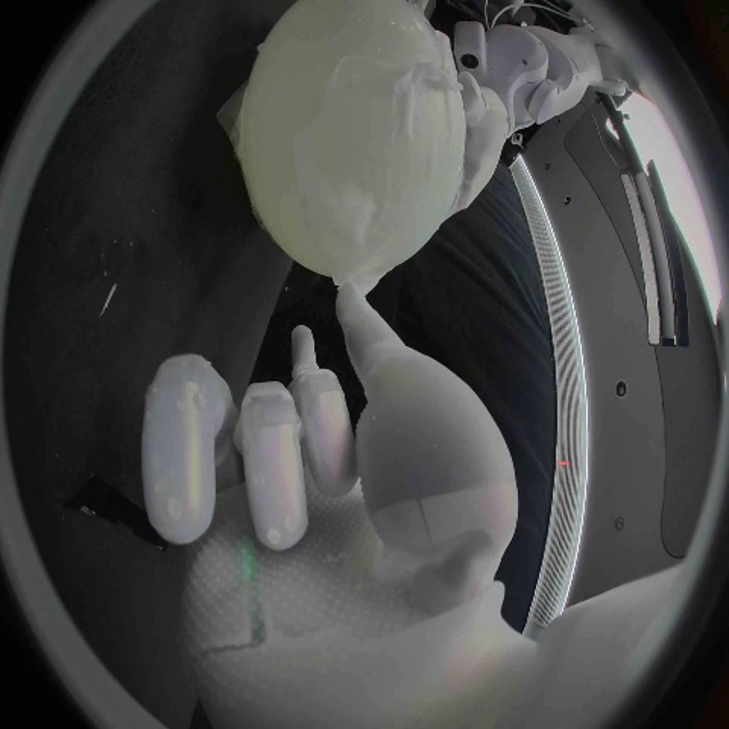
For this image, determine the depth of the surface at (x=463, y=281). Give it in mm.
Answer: ~913 mm
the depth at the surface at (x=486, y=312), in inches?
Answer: ~36.4 in
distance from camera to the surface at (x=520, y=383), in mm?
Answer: ~919 mm
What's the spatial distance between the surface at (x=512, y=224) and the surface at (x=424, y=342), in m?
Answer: ~1.344 m
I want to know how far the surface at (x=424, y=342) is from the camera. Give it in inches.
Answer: ~31.3 in
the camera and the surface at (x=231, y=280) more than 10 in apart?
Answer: no
